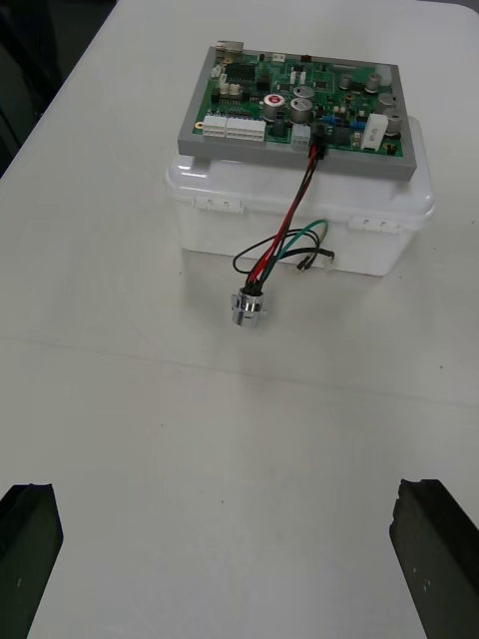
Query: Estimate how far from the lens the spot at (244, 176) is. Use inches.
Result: 13 inches
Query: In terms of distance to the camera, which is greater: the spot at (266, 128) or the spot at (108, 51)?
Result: the spot at (108, 51)
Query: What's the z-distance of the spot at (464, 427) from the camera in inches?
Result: 14 inches
